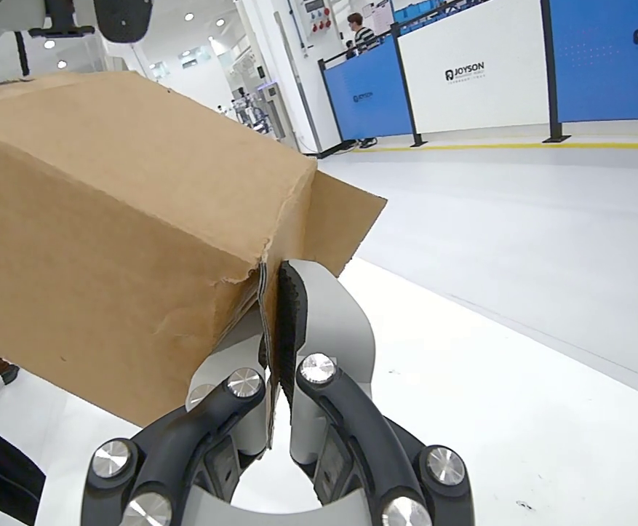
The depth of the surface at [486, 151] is 3.19 m.
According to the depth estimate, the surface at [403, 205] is 2.78 m from the camera.
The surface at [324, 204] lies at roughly 0.14 m from the camera.
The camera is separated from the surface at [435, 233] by 2.24 m.
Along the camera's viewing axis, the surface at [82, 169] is 0.08 m out.
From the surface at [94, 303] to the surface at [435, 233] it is 2.28 m.
